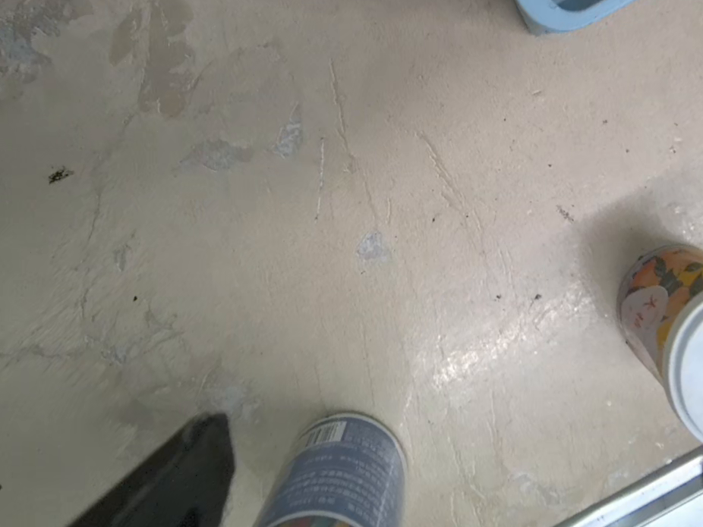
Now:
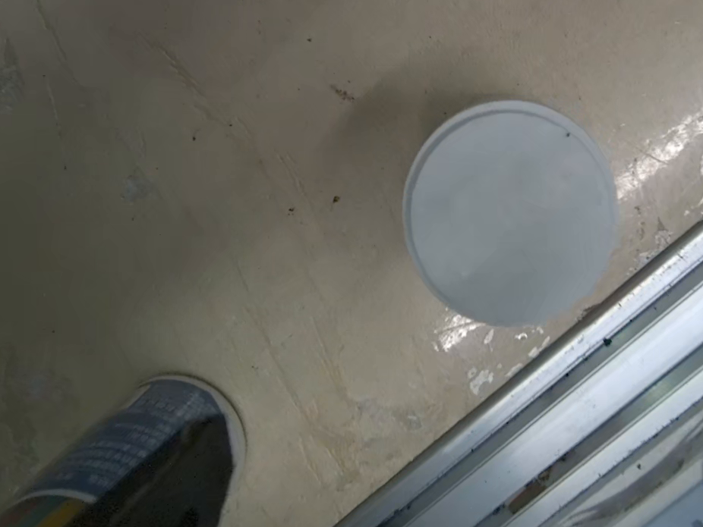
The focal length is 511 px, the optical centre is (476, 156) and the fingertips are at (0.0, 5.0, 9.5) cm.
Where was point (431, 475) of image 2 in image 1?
out of view
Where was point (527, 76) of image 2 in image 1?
out of view
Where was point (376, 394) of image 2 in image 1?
[528, 468]
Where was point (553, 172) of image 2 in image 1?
out of view
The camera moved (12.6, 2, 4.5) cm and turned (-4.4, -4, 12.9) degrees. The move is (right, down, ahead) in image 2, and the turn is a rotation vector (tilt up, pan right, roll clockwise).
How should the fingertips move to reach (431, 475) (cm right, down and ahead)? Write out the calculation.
Match in image 1: out of view, so can't triangulate
Depth by eye ≈ 24.2 cm
Right of the camera ≈ -2.1 cm
Down from the camera ≈ 14.2 cm
From the fingertips = (right, down, depth) - fingertips = (-2.1, 14.2, 24.2) - (0.0, 5.0, 9.5) = (-2.1, 9.2, 14.7) cm
Is that point where the fingertips would close? no
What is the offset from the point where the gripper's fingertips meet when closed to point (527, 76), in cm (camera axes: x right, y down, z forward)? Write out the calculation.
Match in image 1: out of view, so can't triangulate
Depth by eye ≈ 21.7 cm
Right of the camera ≈ 2.2 cm
Down from the camera ≈ -3.2 cm
From the fingertips = (right, down, depth) - fingertips = (2.2, -3.2, 21.7) - (0.0, 5.0, 9.5) = (2.2, -8.2, 12.2) cm
Is that point where the fingertips would close? no
